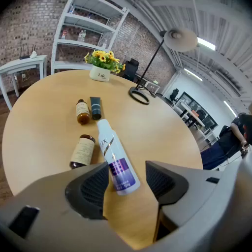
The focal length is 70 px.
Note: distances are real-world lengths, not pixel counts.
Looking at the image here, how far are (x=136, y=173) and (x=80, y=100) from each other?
23.2cm

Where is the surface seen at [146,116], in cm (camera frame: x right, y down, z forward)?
(9.2, -4.3, 32.5)

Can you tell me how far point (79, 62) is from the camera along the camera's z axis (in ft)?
4.179

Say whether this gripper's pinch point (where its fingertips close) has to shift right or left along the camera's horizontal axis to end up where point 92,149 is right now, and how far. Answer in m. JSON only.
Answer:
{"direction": "left", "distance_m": 0.068}

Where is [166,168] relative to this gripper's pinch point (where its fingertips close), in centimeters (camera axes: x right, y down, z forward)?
(3.1, -0.9, -5.1)

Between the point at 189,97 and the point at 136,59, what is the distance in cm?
441.2

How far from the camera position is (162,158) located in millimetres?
198

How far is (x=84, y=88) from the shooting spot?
28.0cm

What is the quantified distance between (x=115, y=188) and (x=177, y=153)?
250 millimetres

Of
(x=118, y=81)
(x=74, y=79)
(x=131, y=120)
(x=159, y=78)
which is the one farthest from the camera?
(x=159, y=78)

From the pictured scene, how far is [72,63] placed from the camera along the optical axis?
104.9 cm

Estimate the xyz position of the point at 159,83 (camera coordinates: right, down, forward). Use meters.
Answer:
(2.160, -2.786, 4.165)

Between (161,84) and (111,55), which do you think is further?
(161,84)

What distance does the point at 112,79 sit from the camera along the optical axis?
523mm

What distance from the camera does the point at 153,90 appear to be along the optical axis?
4.471 m

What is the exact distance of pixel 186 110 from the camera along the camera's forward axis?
189.4cm

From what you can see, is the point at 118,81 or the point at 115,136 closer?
the point at 115,136

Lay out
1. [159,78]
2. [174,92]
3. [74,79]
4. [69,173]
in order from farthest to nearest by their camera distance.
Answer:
[174,92]
[159,78]
[74,79]
[69,173]

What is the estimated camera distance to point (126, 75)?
1.923 meters

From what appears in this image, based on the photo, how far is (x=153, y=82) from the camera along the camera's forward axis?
8.507ft

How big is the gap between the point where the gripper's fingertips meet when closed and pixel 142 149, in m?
0.090

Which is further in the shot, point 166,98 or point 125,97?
point 166,98

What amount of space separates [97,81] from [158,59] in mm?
3999

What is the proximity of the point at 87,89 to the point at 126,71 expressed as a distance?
2255 mm

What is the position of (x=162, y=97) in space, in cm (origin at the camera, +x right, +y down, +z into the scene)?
(260.2, -202.5, 482.7)

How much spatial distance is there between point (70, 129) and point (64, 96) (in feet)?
0.495

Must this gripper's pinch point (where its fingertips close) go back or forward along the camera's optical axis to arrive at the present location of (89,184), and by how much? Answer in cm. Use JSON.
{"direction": "back", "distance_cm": 5.8}
